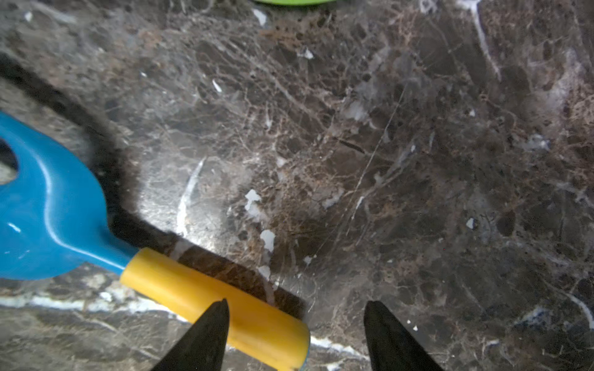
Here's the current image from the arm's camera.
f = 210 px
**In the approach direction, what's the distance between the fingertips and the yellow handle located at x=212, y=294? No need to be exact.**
1 centimeter

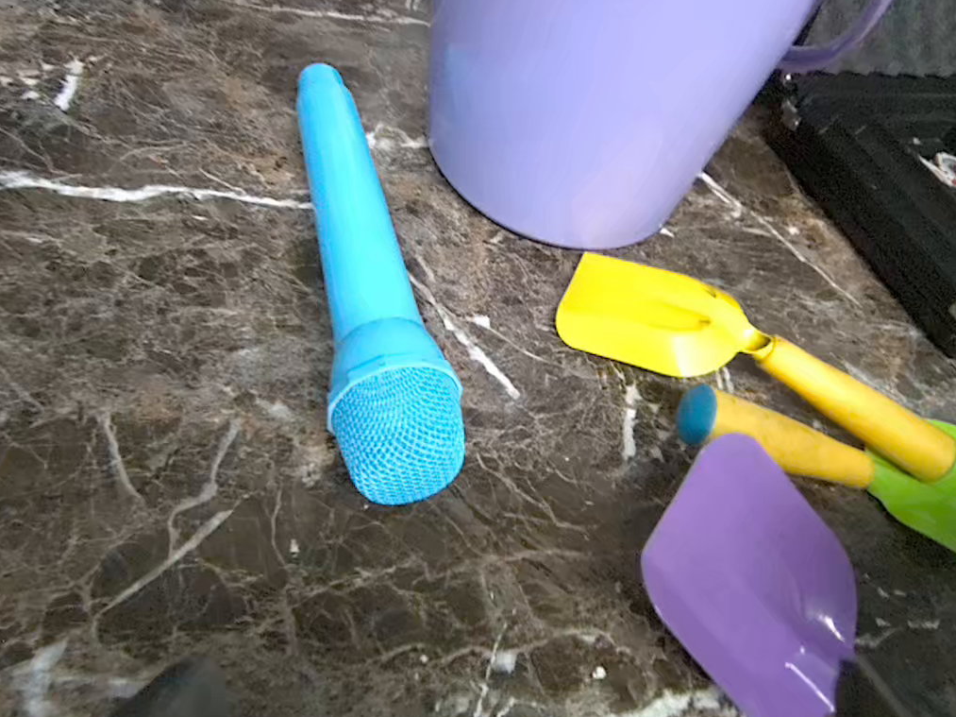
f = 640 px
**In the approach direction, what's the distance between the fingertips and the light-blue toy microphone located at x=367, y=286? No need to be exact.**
16 centimeters

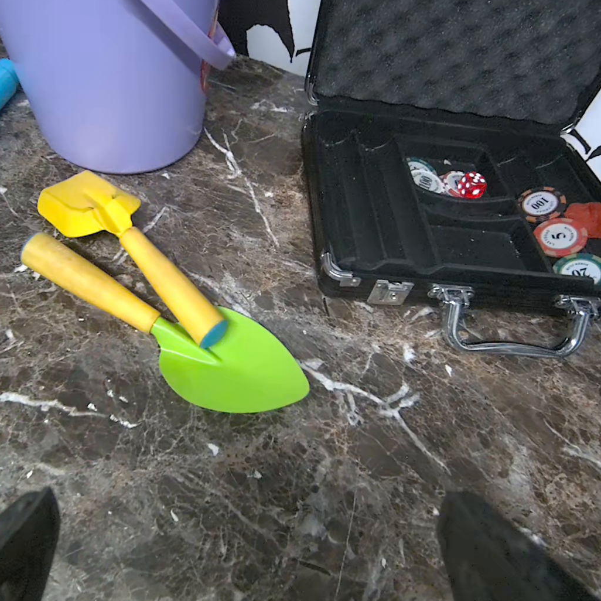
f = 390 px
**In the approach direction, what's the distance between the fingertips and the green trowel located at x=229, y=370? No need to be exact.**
15 centimeters

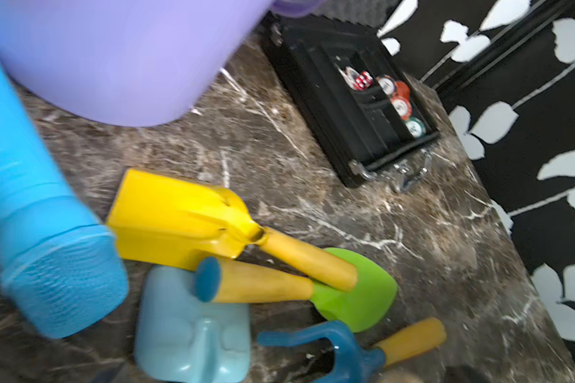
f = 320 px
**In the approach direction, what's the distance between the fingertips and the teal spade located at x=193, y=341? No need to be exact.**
7 centimeters

